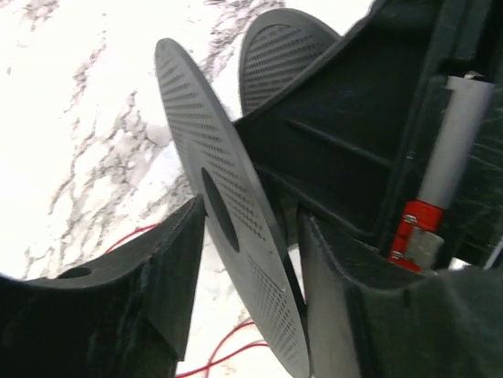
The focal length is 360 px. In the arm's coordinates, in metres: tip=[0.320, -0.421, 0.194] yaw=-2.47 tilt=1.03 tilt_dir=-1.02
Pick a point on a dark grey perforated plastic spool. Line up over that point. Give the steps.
Dark grey perforated plastic spool: pixel (270, 267)
Where the gripper would land: (250, 208)
Error right in the picture ≈ 0.005 m
Error up in the picture ≈ -0.022 m
Picture right, in the arm's axes = (cos(yaw), sin(yaw)) = (cos(-2.47), sin(-2.47)) = (-0.783, -0.622)
Picture up, in the arm's axes = (-sin(yaw), cos(yaw)) = (0.622, -0.783)
Move = error right × picture right + error up × picture up = 0.005 × (-0.783, -0.622) + (-0.022) × (0.622, -0.783) = (-0.018, 0.014) m
Goal = tip + move = (0.320, -0.421) + (-0.018, 0.014) = (0.302, -0.407) m
Distance to move = √((-0.018)² + 0.014²) = 0.023 m
Already lined up (within 0.02 m)? 0.023 ≥ 0.02, so no
